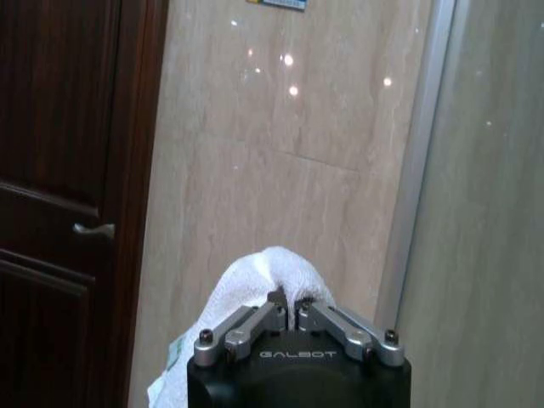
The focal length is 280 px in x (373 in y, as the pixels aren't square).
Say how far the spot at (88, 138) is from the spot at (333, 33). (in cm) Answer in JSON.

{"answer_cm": 61.4}

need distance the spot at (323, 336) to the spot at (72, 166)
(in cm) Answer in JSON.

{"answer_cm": 78.4}

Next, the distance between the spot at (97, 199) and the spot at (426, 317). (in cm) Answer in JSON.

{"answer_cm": 77.2}

